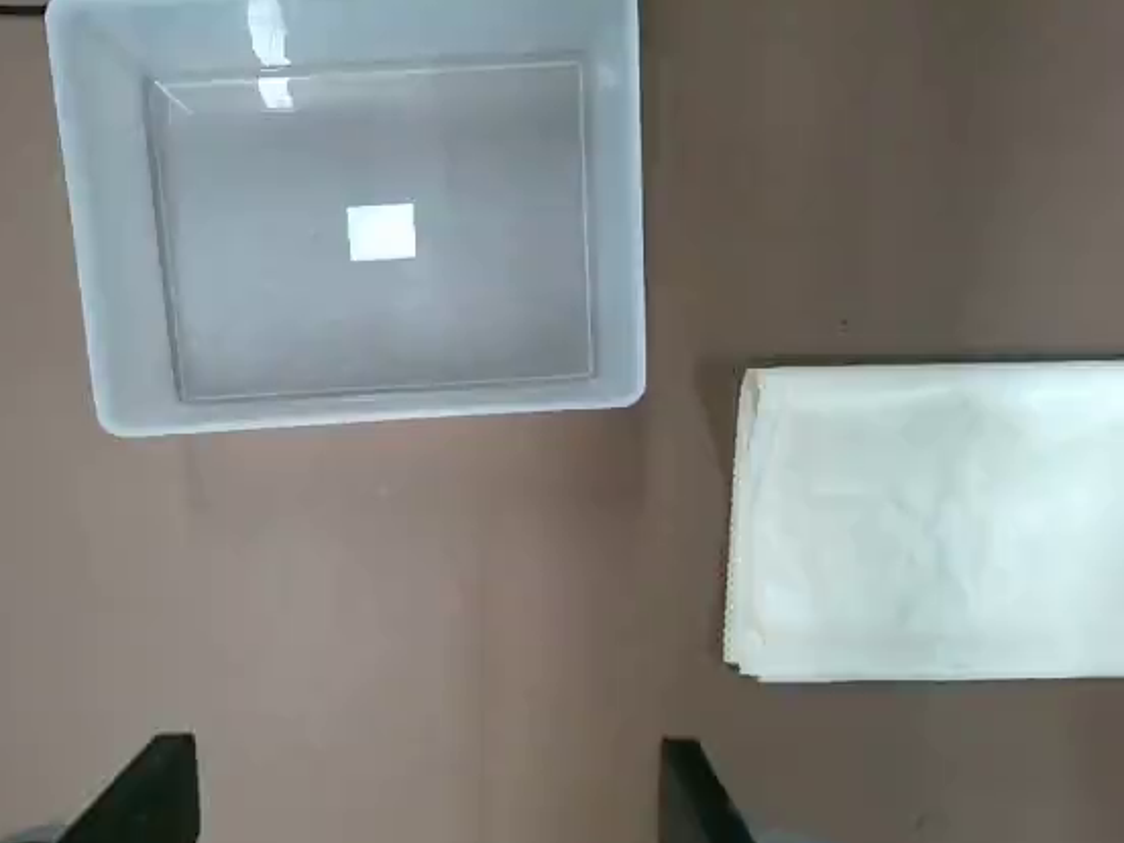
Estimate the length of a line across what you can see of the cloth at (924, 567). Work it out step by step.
Real size: about 23.1 cm
Edge pixels: (924, 367), (924, 679)
Apparent size = 679 - 367 = 312 px
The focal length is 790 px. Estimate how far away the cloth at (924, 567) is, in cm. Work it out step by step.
Distance from the camera = focal length * real size / apparent size = 790 * 23.1 / 312 = 58.5 cm
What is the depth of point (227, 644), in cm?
58.4
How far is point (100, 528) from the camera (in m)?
0.57
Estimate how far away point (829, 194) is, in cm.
54.3
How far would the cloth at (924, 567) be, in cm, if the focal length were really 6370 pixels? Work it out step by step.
Distance from the camera = focal length * real size / apparent size = 6370 * 23.1 / 312 = 471.6 cm
